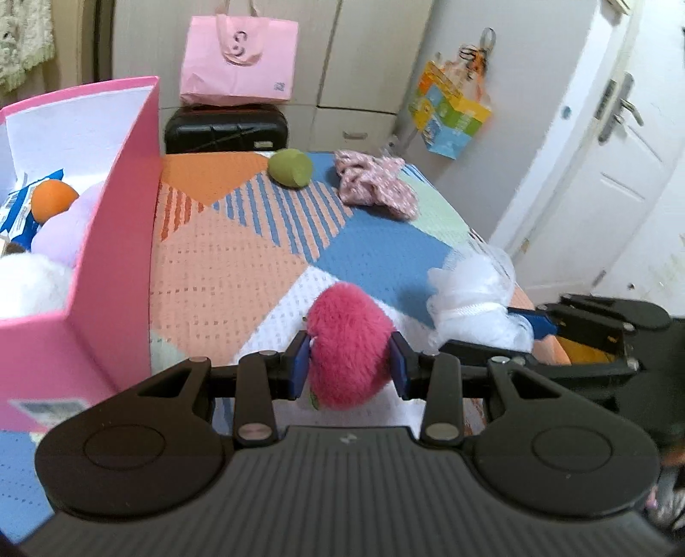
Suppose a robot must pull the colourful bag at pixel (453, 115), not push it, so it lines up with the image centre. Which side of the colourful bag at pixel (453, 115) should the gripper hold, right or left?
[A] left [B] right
[A] left
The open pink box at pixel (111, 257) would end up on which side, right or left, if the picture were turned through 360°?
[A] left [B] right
[A] left
